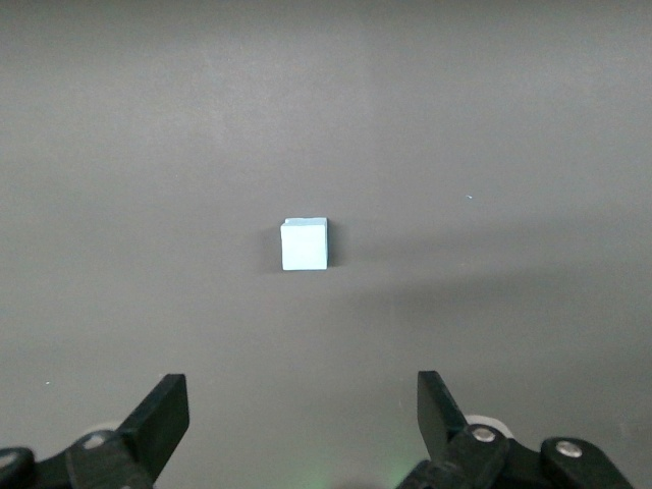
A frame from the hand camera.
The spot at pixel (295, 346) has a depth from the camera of 0.61 m.
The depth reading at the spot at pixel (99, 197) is 0.56 m.
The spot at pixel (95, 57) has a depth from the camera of 0.52 m.
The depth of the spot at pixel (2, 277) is 0.59 m.
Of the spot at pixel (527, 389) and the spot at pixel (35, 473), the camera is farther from the spot at pixel (527, 389).
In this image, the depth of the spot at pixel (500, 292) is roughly 0.58 m.
